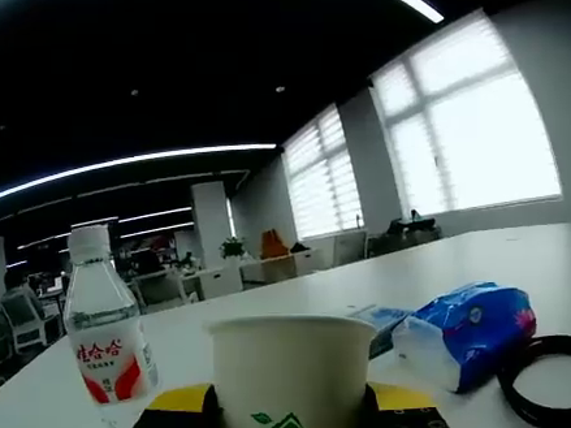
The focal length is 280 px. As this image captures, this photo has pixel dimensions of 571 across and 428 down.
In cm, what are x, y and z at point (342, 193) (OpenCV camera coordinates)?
(75.7, -28.7, 363.1)

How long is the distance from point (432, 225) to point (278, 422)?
255.1cm

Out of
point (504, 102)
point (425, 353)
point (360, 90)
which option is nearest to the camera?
point (425, 353)

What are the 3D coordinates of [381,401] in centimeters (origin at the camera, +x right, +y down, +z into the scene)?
(3.5, 6.6, 7.8)

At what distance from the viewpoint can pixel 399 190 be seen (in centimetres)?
272.0

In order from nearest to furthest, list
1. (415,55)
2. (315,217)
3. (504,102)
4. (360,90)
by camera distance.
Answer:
(504,102), (415,55), (360,90), (315,217)

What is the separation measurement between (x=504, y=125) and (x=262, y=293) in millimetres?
2286

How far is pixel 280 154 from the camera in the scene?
4.960 meters

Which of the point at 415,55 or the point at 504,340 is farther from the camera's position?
the point at 415,55

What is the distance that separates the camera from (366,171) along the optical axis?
312.8 centimetres

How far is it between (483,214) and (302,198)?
117.05 inches

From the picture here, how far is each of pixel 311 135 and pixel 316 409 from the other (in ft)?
14.071

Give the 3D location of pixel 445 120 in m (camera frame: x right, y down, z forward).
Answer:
(1.474, -0.946, 2.185)

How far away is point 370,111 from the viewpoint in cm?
297.6

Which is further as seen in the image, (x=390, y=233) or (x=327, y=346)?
(x=390, y=233)

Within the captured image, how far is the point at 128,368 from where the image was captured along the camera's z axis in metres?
0.128

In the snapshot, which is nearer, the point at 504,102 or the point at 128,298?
the point at 128,298

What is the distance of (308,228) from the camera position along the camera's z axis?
438.7 centimetres

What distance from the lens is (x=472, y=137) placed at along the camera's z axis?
6.421 ft

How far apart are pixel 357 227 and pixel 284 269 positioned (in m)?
1.080

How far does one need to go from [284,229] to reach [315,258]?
1.809 meters

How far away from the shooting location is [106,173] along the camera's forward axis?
3798mm

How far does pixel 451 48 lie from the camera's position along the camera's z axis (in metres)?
1.940
